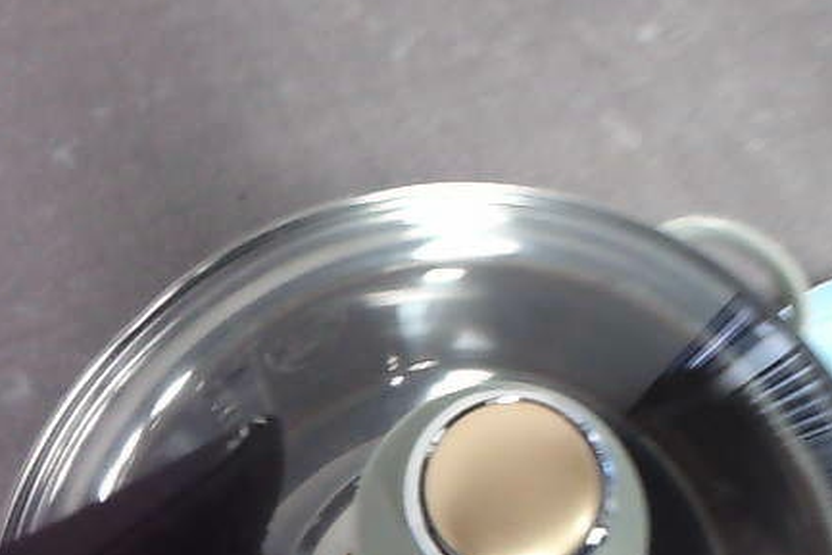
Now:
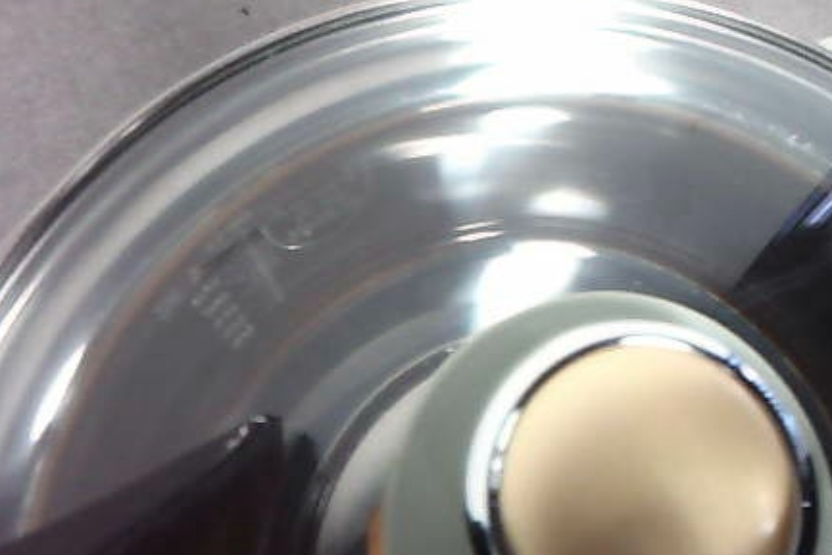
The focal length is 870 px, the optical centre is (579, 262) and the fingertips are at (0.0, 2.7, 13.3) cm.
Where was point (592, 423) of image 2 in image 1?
[479, 447]
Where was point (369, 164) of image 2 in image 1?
[346, 309]
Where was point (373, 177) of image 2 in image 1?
[347, 319]
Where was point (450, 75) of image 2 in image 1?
[405, 246]
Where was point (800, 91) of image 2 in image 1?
[647, 257]
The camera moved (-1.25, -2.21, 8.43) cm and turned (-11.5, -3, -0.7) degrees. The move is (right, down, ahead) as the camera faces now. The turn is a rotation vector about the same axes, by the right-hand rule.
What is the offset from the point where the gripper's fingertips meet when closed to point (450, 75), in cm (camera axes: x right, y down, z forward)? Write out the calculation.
Match in image 1: (405, 246)
Lens distortion: small, but the point shifts too little to triangulate reliably
Depth by eye ≈ 19.5 cm
Right of the camera = (x - centre x) * depth / focal length = (450 - 579) * 19.5 / 870 = -2.9 cm
Down from the camera = (y - centre y) * depth / focal length = (75 - 262) * 19.5 / 870 = -4.2 cm
Offset = (right, down, depth) - fingertips = (-2.9, -4.2, 19.5) - (0.0, 2.7, 13.3) = (-2.9, -6.9, 6.2) cm
Is that point where the fingertips would close? no
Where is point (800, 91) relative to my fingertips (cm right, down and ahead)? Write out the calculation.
Match in image 1: (647, 257)
Lens distortion: small
Without the rotation = (647, 257) rotated by (11.5, 3, 0.7) degrees = (696, 80)
Parallax in x = 696 - 800 = -104 px
Pixels from centre = 696 - 579 = 117 px
Depth = (focal length * move right - pixels from centre * move ahead) / parallax = (870 * (-1.25) - 117 * 8.43) / (-104) = (-1087.5 - 986.31) / (-104) = -2073.81 / (-104) = 19.9 cm
Right of the camera = (x - centre x) * depth / focal length = (800 - 579) * 19.9 / 870 = 5.1 cm
Down from the camera = (y - centre y) * depth / focal length = (91 - 262) * 19.9 / 870 = -3.9 cm
Offset = (right, down, depth) - fingertips = (5.1, -3.9, 19.9) - (0.0, 2.7, 13.3) = (5.1, -6.6, 6.6) cm
Is that point where the fingertips would close? no
